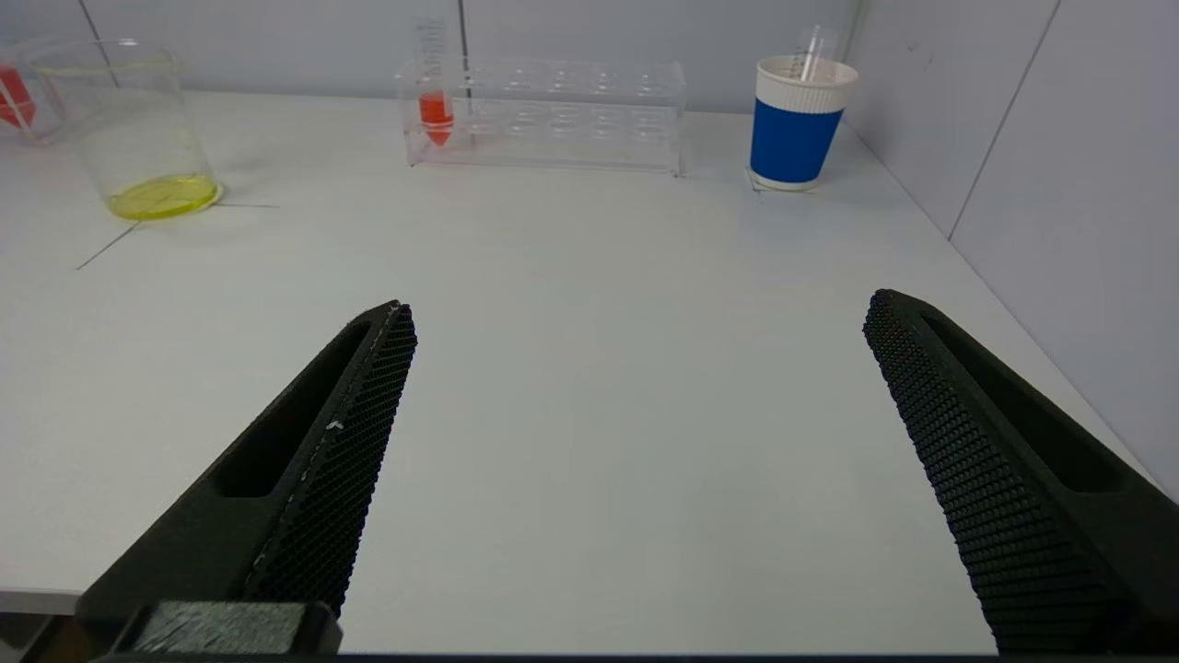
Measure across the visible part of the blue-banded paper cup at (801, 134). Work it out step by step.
Actual span ≈ 8.9 cm
Edge pixels: (796, 190), (807, 81)
Apparent span = √((807 − 796)² + (190 − 81)²) = 110 px
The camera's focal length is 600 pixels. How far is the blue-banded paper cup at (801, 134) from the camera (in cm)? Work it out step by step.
Distance = focal length × actual span ÷ apparent span = 600 × 8.9 ÷ 110 = 48.5 cm
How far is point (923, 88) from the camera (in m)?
0.491
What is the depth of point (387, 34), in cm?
63.4
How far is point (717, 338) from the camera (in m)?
0.345
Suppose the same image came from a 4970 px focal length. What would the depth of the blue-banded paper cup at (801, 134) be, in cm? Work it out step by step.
Distance = focal length × actual span ÷ apparent span = 4970 × 8.9 ÷ 110 = 402.1 cm
